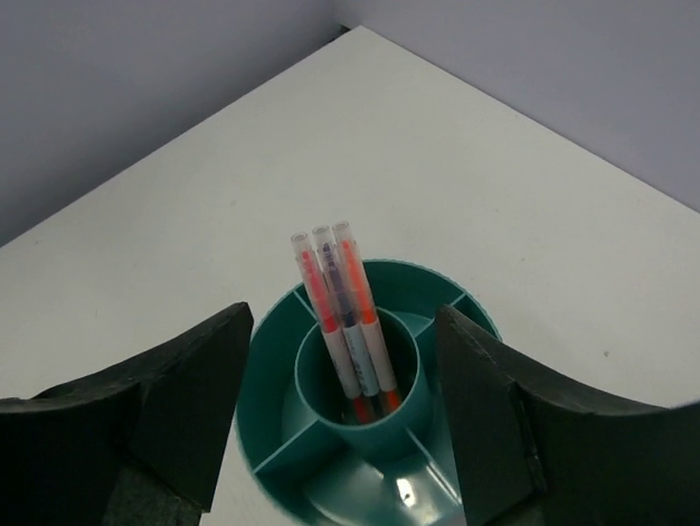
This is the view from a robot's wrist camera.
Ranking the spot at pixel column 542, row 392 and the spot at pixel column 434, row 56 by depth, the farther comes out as the spot at pixel column 434, row 56.
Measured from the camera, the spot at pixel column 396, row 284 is 28.0 centimeters away.
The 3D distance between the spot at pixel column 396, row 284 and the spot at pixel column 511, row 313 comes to 10.8 centimeters.
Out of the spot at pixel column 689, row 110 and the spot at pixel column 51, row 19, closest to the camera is the spot at pixel column 689, row 110.
